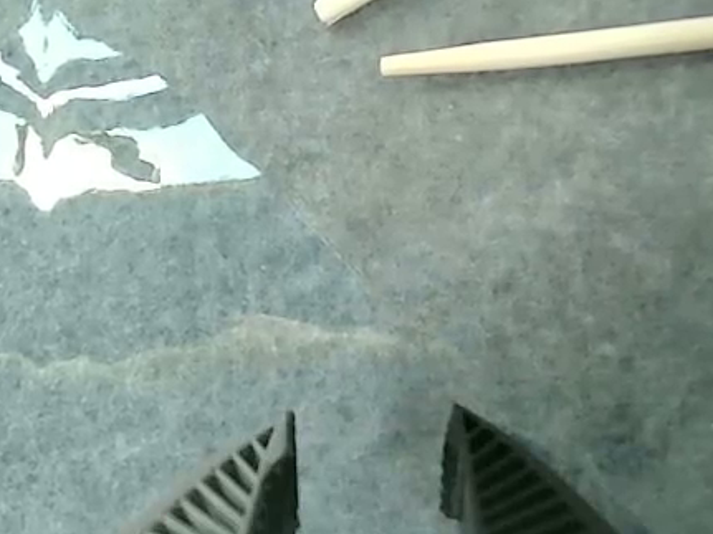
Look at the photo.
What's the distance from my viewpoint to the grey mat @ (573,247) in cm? 14
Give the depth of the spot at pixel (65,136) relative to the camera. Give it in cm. 19
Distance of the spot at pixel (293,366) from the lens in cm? 16
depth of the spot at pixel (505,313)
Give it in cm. 14
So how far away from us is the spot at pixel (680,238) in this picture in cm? 14
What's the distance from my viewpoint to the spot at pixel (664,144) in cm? 14
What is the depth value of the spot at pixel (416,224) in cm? 16
